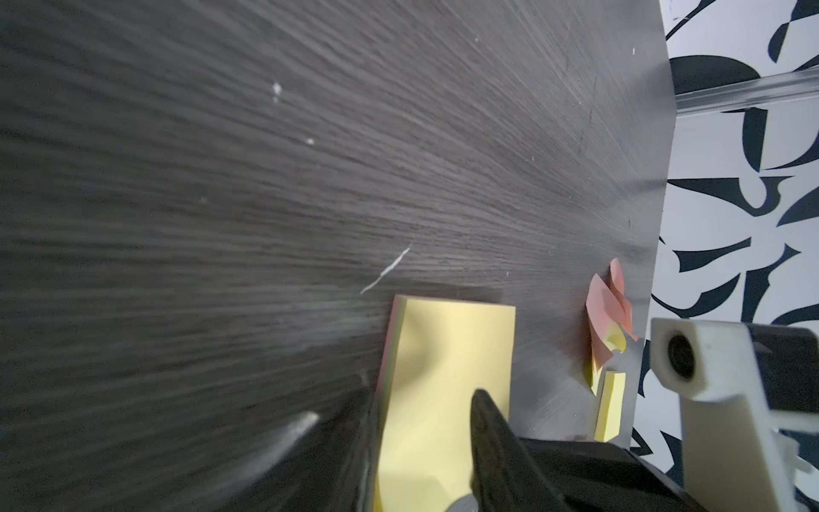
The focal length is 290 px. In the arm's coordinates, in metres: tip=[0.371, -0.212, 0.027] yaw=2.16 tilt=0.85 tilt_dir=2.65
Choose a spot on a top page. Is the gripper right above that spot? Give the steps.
Top page: at (442, 354)
Where the gripper would land: (413, 405)
Error right in the image ≈ 0.015 m
Error up in the image ≈ 0.012 m
Image right, in the arm's axes = (cos(yaw), sin(yaw)) = (cos(2.16), sin(2.16)) = (-0.556, 0.831)
Image up, in the arm's axes = (-sin(yaw), cos(yaw)) = (-0.831, -0.556)
Move = error right × image right + error up × image up = 0.015 × (-0.556, 0.831) + 0.012 × (-0.831, -0.556) = (-0.018, 0.006) m
Goal = tip + move = (0.371, -0.212) + (-0.018, 0.006) = (0.353, -0.206) m
Distance to move = √((-0.018)² + 0.006²) = 0.019 m
Lined up (within 0.02 m)? 0.019 < 0.02, so yes
